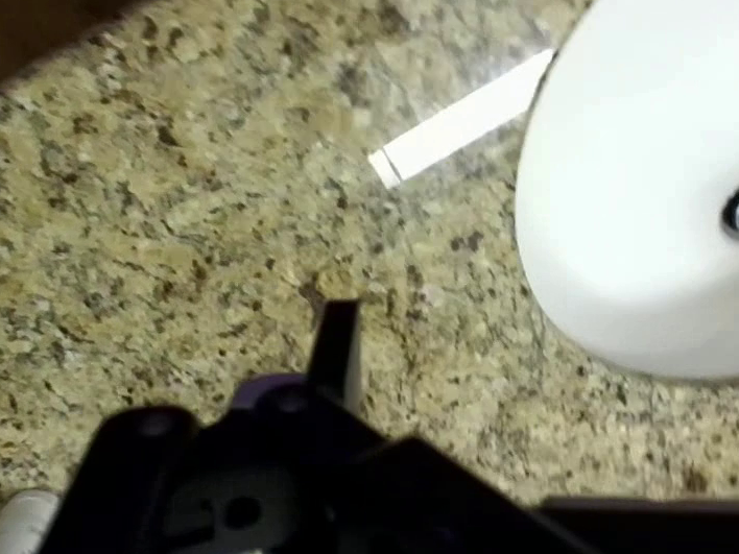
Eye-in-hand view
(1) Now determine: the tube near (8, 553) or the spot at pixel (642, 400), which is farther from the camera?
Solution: the spot at pixel (642, 400)
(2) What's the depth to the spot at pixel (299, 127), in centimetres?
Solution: 42.0cm
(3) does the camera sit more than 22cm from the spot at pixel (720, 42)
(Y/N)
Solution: Y
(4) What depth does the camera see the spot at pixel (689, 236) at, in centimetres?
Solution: 47.6cm
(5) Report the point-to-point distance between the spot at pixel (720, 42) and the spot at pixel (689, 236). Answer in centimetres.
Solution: 12.2cm
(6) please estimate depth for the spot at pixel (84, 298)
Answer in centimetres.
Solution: 44.9cm
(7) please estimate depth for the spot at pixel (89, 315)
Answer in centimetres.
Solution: 45.3cm
